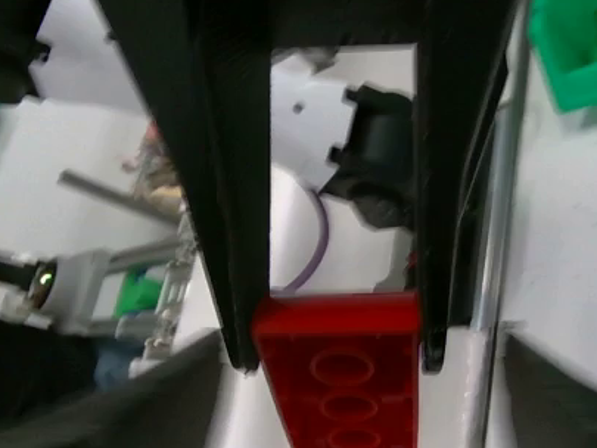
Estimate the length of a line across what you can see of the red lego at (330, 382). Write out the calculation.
True size ≈ 3.0 cm
Edges: (270, 384), (416, 381)
Size in the image = √((416 - 270)² + (384 - 381)²) = 146 px
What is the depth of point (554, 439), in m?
0.09
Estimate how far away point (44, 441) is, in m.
0.08
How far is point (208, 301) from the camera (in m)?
0.77
